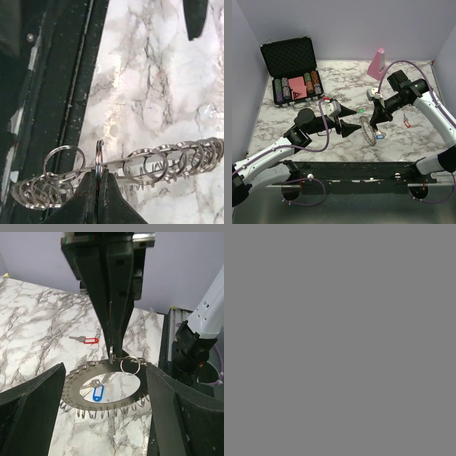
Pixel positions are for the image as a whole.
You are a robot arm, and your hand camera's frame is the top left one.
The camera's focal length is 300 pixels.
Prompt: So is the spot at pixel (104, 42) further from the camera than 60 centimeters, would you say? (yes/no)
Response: no

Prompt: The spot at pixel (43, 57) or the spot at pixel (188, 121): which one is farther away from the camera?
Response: spot at pixel (43, 57)

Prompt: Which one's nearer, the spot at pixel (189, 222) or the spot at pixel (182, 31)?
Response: spot at pixel (189, 222)

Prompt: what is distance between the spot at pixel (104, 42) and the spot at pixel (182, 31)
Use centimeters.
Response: 10.8

